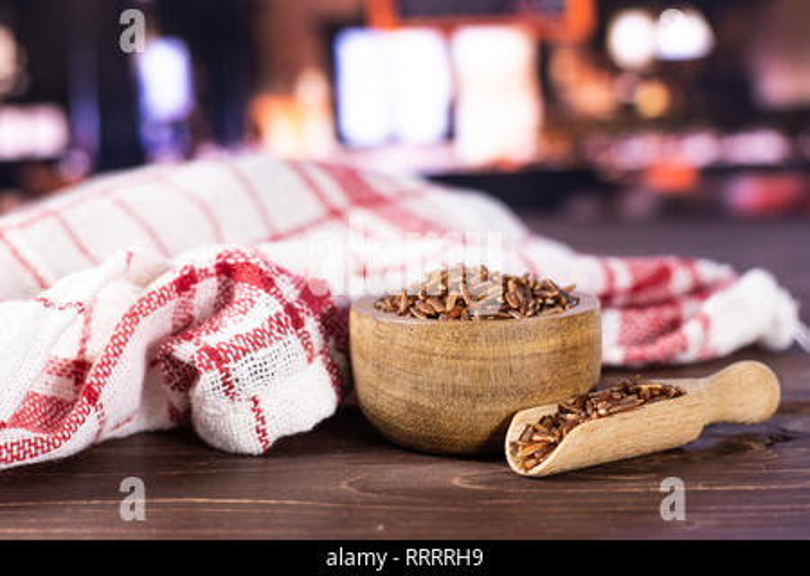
- what is distance between the wooden bowl at (467,373) and the wooden scoop at (657,420)
(Unit: inches)
- approximately 2.9 in
- how long the pile of grain in bowl at (479,296) in real life
(Unit: inches)
- approximately 3.0 in
- Longest visible extent of the wooden bowl at (467,373)? (Unit: inches)
- approximately 3.5 in
- how long the grain spilling from scoop at (582,413) is? (Unit: inches)
- approximately 2.5 in
- Distance between the grain spilling from scoop at (582,413) and the wooden scoop handle at (740,395) please
(Unit: inches)
- approximately 3.0 in
- Need to know how long the wooden scoop at (657,420) is before moving on. (Unit: inches)
- approximately 4.0 in
- Looking at this picture, how long is the bowl rim at (411,321)? (Unit: inches)
- approximately 3.7 in
